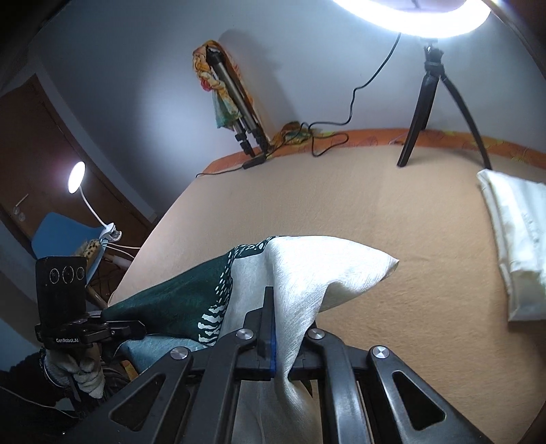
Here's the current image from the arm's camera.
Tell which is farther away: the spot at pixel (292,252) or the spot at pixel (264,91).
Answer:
The spot at pixel (264,91)
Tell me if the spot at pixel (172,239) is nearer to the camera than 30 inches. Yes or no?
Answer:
Yes
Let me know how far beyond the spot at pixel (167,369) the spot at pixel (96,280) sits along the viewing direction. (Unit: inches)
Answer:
31.0 inches
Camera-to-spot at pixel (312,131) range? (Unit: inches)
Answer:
18.0 inches
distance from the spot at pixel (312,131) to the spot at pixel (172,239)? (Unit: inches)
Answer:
16.6 inches
